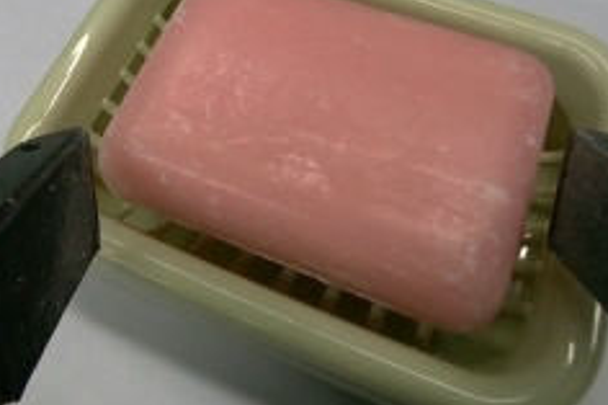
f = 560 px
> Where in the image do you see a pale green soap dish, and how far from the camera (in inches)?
(583, 65), 4.7 inches
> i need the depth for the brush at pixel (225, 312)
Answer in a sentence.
This photo doesn't show any brush.
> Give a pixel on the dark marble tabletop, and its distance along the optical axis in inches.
I don't see any dark marble tabletop in this image.
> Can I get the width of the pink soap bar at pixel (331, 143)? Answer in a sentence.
I'd put it at 2.1 inches.
